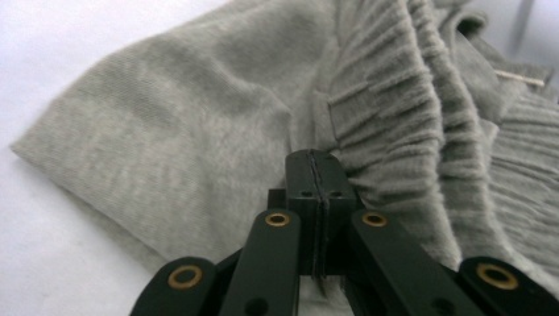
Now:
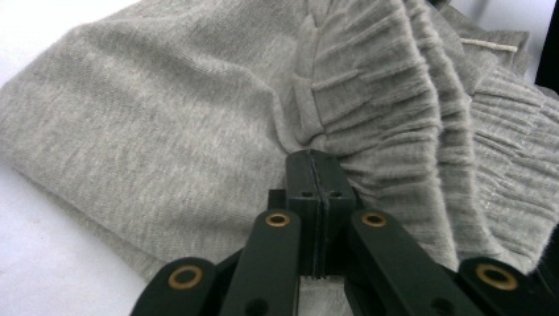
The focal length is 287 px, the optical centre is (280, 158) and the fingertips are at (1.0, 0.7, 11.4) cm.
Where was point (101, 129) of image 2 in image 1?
[142, 145]
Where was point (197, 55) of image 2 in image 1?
[229, 72]
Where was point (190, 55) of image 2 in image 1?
[224, 71]
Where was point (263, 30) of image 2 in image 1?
[295, 51]
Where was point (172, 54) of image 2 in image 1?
[208, 68]
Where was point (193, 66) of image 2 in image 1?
[225, 82]
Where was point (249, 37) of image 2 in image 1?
[281, 57]
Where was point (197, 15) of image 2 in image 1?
[237, 34]
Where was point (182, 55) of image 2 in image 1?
[217, 70]
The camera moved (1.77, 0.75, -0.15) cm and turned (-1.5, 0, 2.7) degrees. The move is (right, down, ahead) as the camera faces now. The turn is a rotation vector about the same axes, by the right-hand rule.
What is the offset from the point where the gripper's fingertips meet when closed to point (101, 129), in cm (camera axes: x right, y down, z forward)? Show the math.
Match in image 1: (142, 145)
Lens distortion: small
Corrected for the turn = (142, 145) rotated by (1.5, 0, -2.7) degrees = (141, 144)
Shift in x = 141 - 101 = 40 px
Pixels from centre = 141 - 280 = -139 px
Depth = (focal length · move right - pixels from centre · move ahead) / shift = (287 · 1.77 - (-139) · (-0.15)) / 40 = (507.99 - 20.85) / 40 = 487.14 / 40 = 12.2 cm
Right of the camera = (x - centre x) · depth / focal length = (101 - 280) · 12.2 / 287 = -7.6 cm
Down from the camera = (y - centre y) · depth / focal length = (129 - 158) · 12.2 / 287 = -1.2 cm
From the fingertips = (right, down, depth) - fingertips = (-7.6, -1.2, 12.2) - (1.0, 0.7, 11.4) = (-8.6, -1.9, 0.8) cm
Would closing now pinch that exact spot? no
